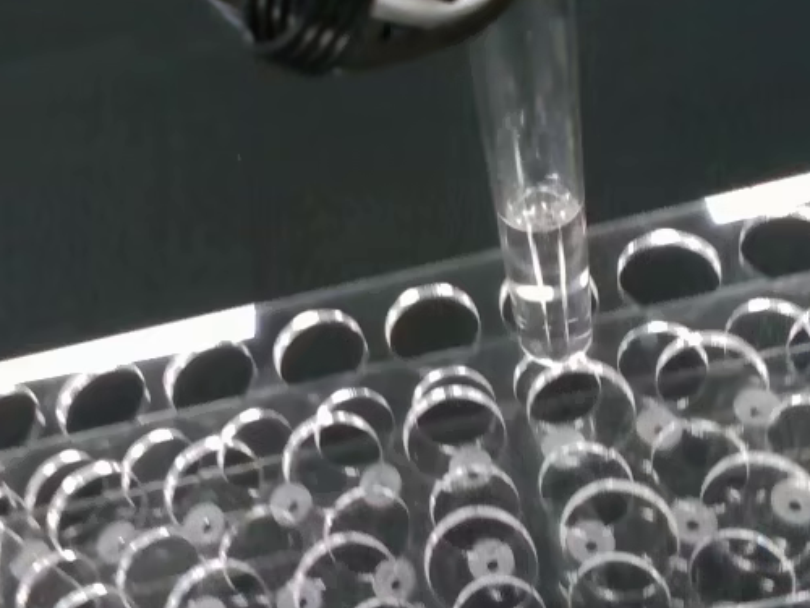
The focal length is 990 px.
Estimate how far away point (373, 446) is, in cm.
26.7
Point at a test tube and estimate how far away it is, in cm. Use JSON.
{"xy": [524, 57], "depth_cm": 17.8}
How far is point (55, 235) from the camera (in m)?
0.342
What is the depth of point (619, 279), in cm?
28.1
